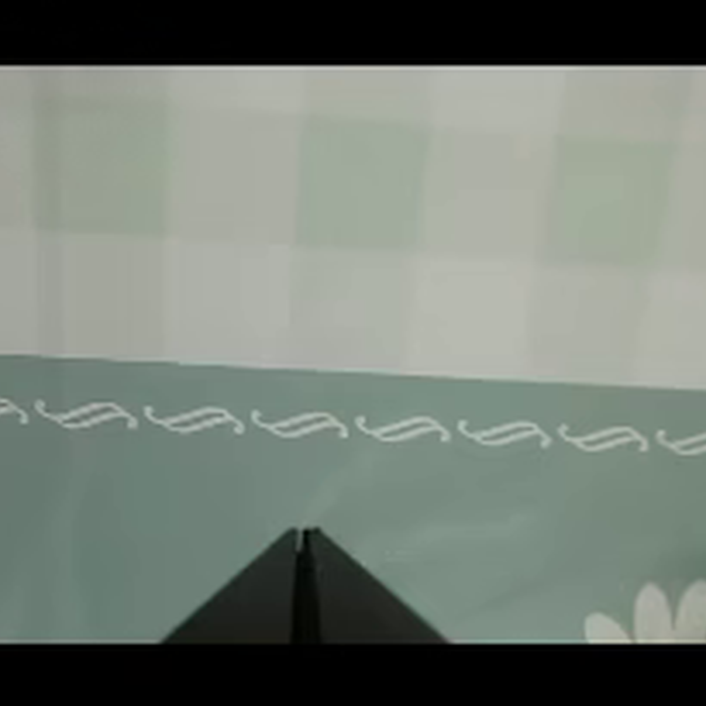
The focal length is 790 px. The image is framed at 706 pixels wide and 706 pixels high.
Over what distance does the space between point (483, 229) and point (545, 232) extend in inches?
0.82

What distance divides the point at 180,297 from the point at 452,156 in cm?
9.9

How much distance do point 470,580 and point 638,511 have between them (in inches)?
2.63

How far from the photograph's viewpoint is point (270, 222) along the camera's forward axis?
257mm

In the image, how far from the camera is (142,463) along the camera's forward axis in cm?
26.8

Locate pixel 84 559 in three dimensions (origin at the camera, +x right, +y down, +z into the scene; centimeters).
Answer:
(-9.5, 7.3, 27.1)

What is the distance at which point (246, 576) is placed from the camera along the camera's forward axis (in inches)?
6.21

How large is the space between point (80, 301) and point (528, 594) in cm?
19.3

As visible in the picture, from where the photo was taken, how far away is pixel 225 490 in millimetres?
274

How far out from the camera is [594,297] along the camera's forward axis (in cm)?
27.7

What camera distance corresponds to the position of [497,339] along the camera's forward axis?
27.6cm

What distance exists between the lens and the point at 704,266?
0.915 feet

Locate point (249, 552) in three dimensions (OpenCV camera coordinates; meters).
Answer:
(-0.037, 0.072, 0.279)

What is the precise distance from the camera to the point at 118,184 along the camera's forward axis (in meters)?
0.25

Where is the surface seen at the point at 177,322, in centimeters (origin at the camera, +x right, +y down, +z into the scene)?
(-5.8, -1.0, 26.0)

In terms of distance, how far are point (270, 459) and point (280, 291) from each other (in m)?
0.06

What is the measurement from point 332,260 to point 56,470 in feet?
0.39

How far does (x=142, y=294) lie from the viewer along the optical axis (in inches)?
10.10
